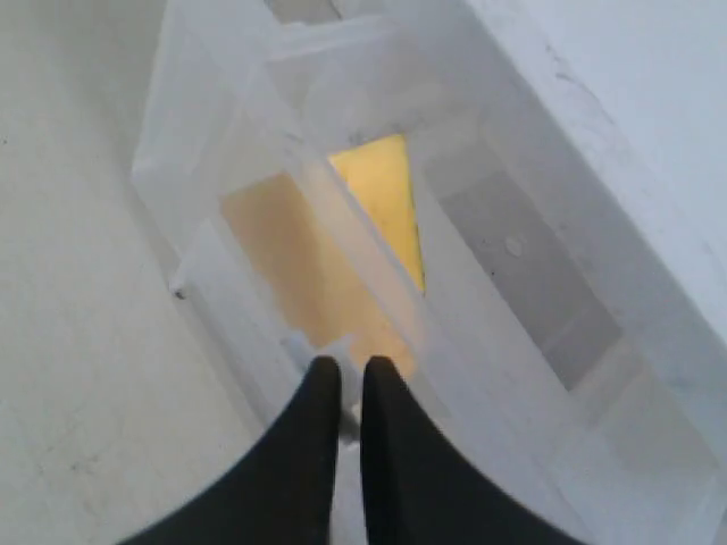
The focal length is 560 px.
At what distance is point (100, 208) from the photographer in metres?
0.31

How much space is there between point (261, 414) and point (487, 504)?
248 mm

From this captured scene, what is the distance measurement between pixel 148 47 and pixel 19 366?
0.22 m

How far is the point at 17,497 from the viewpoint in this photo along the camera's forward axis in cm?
23.7

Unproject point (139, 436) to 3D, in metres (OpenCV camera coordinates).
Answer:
(-0.106, 0.088, 0.269)

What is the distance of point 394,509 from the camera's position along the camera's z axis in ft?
0.22

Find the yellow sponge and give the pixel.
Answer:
[381,199]

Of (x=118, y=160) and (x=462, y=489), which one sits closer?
(x=462, y=489)

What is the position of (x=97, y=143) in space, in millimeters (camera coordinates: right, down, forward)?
(-154, -63, 329)

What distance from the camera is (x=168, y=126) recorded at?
349mm

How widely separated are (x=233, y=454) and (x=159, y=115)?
8.26 inches

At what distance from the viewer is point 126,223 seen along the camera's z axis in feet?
1.03

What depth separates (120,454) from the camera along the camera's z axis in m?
0.26

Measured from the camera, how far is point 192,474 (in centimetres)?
27.2

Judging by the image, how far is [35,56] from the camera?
337 mm

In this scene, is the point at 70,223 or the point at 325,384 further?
the point at 70,223

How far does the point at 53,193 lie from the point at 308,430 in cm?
27.6

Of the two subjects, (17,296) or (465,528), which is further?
(17,296)
